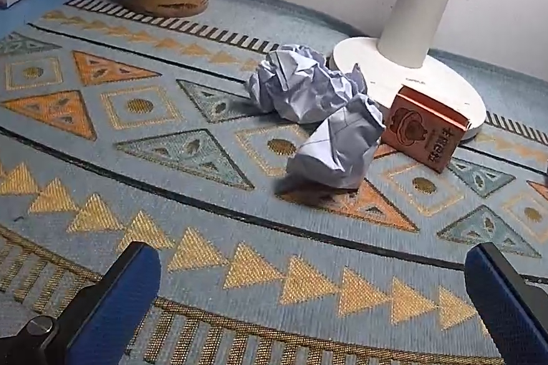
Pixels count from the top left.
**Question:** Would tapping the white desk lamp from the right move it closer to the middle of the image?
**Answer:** Yes.

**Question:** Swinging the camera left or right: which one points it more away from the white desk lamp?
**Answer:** Left.

